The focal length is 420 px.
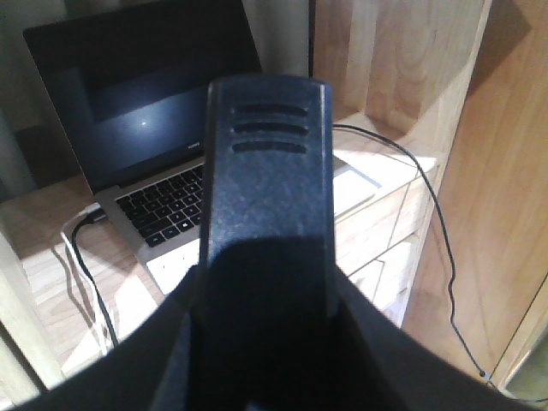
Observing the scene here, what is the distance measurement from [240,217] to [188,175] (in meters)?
0.520

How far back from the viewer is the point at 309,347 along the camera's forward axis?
0.089 meters

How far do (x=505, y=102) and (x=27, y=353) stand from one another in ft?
2.054

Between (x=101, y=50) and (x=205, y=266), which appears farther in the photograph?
(x=101, y=50)

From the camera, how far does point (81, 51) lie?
549mm

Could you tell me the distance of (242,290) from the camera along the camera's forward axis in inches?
3.51

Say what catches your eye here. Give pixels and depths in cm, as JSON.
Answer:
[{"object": "stapler", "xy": [267, 171], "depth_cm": 9.8}]

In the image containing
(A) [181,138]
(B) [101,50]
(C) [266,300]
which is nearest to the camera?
(C) [266,300]

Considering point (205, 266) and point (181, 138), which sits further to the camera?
point (181, 138)

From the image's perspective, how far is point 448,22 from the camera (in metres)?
0.566

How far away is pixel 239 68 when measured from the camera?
26.45 inches

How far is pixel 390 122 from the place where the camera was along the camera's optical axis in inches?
28.45

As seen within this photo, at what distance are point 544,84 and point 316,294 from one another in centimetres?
57.1

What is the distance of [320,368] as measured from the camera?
9.1 cm

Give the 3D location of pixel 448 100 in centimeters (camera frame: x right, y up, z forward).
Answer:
(27.0, 12.6, 61.7)

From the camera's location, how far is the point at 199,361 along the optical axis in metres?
0.090

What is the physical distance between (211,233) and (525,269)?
2.432ft

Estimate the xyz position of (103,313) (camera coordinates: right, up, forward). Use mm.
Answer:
(-156, -124, 413)
